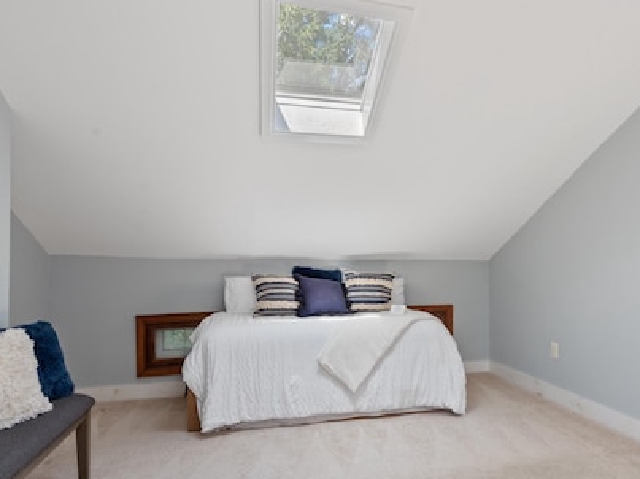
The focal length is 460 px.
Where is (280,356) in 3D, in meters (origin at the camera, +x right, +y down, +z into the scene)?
(-0.24, 0.75, 2.93)

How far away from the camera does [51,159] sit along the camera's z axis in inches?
117

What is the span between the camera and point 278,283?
3.67 meters

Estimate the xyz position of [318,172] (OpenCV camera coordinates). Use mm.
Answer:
(6, -448, 3153)

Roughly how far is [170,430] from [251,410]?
0.54 m

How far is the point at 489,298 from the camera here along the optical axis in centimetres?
429

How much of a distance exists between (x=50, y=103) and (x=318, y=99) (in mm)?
1419

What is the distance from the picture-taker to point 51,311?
3.77m

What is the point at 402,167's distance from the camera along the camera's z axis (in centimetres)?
312

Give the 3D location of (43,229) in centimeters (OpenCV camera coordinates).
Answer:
(-193, -6, 355)

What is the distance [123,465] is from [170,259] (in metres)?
1.81

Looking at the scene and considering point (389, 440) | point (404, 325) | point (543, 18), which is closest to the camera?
point (543, 18)

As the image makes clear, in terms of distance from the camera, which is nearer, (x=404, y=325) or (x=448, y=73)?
(x=448, y=73)

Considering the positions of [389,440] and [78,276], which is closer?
[389,440]

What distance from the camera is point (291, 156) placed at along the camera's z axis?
119 inches

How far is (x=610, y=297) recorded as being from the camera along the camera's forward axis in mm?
2715

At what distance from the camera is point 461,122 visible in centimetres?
277

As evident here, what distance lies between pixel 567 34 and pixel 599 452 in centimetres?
223

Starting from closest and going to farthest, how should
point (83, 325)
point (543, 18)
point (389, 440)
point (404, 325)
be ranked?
point (543, 18) → point (389, 440) → point (404, 325) → point (83, 325)

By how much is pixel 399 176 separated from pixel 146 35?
5.53ft

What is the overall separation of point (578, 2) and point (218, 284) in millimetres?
3169

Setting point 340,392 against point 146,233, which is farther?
point 146,233

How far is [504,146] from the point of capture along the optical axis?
117 inches
